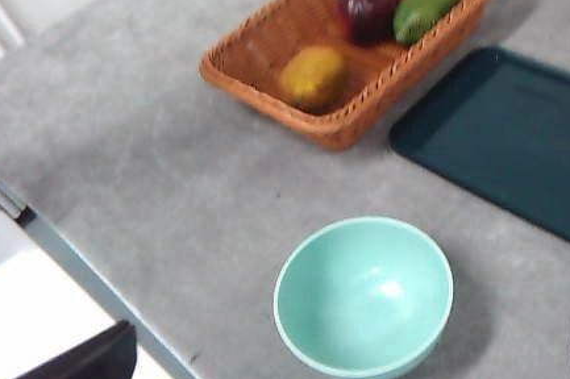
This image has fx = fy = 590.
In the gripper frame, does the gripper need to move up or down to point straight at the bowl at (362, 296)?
Down
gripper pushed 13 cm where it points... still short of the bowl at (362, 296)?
Yes
